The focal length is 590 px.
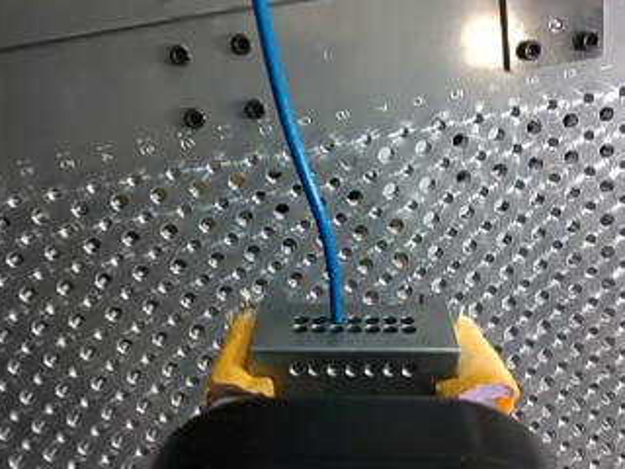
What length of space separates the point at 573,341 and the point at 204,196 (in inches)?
9.26

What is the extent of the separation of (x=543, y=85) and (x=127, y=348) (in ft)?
0.877

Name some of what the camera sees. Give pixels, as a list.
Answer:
- grey connector (354, 342)
- blue cable (307, 167)

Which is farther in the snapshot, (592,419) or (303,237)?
(592,419)

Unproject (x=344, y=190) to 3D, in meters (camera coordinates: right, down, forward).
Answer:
(0.017, -0.024, 0.315)

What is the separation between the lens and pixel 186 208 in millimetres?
317

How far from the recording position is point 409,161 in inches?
12.27

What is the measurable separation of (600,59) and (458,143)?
0.272 ft

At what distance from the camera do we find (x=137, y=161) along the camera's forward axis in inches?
11.99

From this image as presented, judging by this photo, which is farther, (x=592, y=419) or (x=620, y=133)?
(x=592, y=419)

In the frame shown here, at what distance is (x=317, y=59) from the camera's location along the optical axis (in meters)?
0.294

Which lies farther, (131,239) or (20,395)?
(20,395)

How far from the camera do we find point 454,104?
0.998 feet

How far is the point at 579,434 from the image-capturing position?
37.2 cm

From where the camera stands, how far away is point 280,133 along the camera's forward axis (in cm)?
30.4

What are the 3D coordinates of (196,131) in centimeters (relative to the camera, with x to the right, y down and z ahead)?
(-5.8, -5.1, 30.1)

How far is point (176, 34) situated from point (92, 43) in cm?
3.9

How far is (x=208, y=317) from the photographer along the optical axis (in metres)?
0.333
